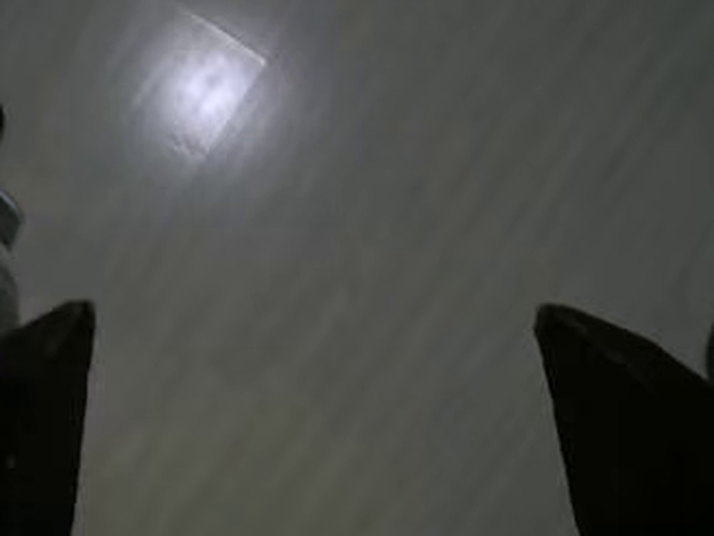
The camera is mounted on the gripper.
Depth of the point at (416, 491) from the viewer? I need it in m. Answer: The depth is 0.758 m.
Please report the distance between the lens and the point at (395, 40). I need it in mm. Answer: I'd estimate 657 mm.
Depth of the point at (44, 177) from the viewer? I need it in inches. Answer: Looks like 24.0 in.
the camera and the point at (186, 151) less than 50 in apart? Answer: yes
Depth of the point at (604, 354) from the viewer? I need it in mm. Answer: The camera is 101 mm from the point at (604, 354).
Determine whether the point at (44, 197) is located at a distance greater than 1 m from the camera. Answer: no
